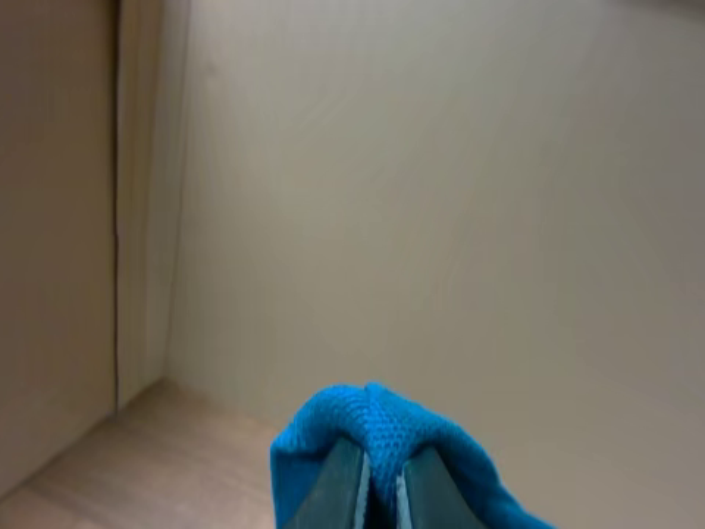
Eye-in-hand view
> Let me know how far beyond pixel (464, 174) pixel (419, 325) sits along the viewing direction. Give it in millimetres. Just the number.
104
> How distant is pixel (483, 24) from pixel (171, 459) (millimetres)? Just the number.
784
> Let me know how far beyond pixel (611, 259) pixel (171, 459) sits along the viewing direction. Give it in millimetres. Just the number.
272
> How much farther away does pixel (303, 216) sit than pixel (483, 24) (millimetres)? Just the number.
180
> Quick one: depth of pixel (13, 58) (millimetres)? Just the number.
507
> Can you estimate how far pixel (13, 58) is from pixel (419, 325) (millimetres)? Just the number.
551
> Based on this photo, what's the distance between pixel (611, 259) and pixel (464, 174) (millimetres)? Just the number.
197
